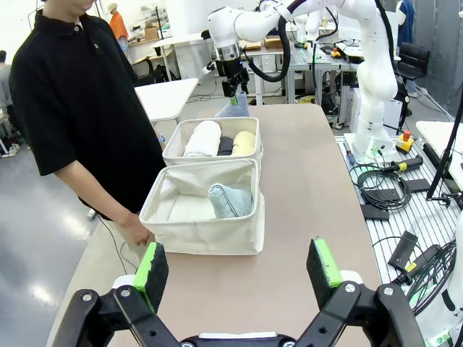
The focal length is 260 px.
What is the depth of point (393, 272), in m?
0.648
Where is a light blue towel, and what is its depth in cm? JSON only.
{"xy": [232, 202], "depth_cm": 55.6}
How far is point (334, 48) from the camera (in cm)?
206.7
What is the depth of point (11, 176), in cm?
278.4
